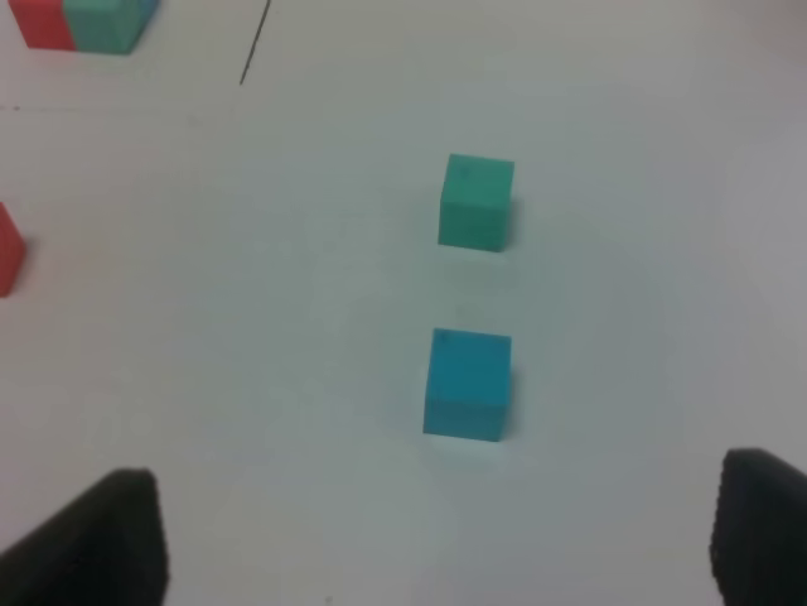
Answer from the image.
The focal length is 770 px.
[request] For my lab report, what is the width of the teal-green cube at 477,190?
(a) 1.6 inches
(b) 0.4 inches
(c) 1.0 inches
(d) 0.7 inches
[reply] a
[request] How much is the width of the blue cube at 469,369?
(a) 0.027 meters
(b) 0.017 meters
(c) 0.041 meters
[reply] c
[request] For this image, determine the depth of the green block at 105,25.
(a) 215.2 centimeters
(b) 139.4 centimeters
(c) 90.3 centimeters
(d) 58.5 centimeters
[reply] d
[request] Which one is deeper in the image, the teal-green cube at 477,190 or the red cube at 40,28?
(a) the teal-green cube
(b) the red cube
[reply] b
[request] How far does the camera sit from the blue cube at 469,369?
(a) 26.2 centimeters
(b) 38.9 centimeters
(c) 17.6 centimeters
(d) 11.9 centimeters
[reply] b
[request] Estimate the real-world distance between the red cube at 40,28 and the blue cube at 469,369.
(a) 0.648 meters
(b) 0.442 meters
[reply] b
